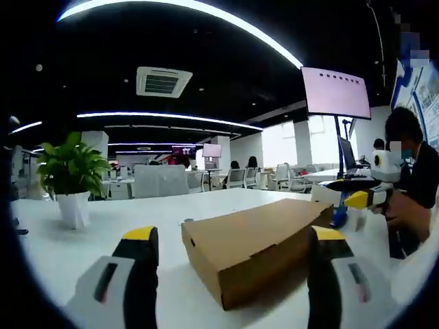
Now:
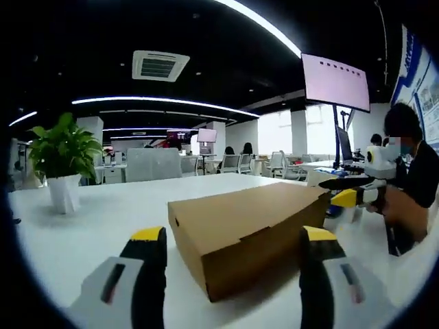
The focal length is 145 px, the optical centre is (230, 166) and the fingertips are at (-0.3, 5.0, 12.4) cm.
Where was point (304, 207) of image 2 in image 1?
[309, 223]
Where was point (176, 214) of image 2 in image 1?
[191, 234]
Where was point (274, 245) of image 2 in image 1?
[281, 258]
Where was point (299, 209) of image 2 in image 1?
[304, 226]
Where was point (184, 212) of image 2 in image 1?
[199, 233]
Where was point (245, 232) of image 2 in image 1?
[255, 249]
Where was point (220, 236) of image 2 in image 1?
[236, 254]
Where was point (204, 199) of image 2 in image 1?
[217, 219]
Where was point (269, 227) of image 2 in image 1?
[276, 244]
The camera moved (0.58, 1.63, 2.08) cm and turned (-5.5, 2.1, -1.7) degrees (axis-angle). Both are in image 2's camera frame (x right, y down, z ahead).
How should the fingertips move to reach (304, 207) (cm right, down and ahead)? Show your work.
Same point in image 1: (309, 223)
Lens distortion: too large to triangulate
Estimated depth ≈ 18.2 cm
Right of the camera ≈ 10.7 cm
Down from the camera ≈ 5.9 cm
From the fingertips = (right, down, depth) - fingertips = (10.7, 5.9, 18.2) - (-0.3, 5.0, 12.4) = (11.0, 0.9, 5.8) cm
Is that point where the fingertips would close? no
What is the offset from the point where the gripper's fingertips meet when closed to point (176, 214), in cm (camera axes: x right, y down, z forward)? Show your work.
Same point in image 1: (191, 234)
Lens distortion: small
Without the rotation = (191, 234) rotated by (5.5, -2.1, 1.7) degrees = (185, 217)
Shift in x = 185 - 176 = 9 px, too small to triangulate
Estimated depth ≈ 17.6 cm
Right of the camera ≈ -7.2 cm
Down from the camera ≈ 6.4 cm
From the fingertips = (right, down, depth) - fingertips = (-7.2, 6.4, 17.6) - (-0.3, 5.0, 12.4) = (-6.9, 1.4, 5.2) cm
Is that point where the fingertips would close? no
